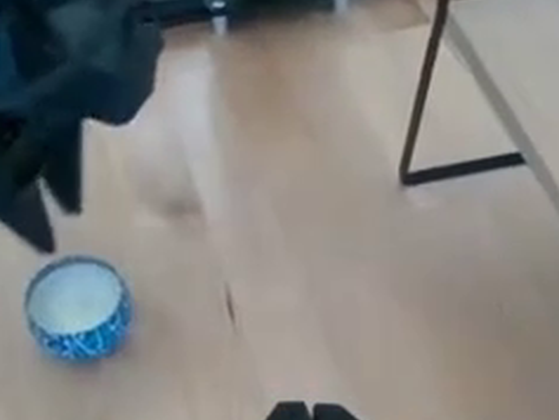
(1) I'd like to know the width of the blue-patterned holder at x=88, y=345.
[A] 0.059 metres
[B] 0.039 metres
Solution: [A]
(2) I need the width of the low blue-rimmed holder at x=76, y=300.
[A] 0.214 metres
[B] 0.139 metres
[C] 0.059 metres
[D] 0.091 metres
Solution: [C]
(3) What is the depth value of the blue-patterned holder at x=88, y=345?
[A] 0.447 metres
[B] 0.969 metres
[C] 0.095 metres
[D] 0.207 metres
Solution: [A]
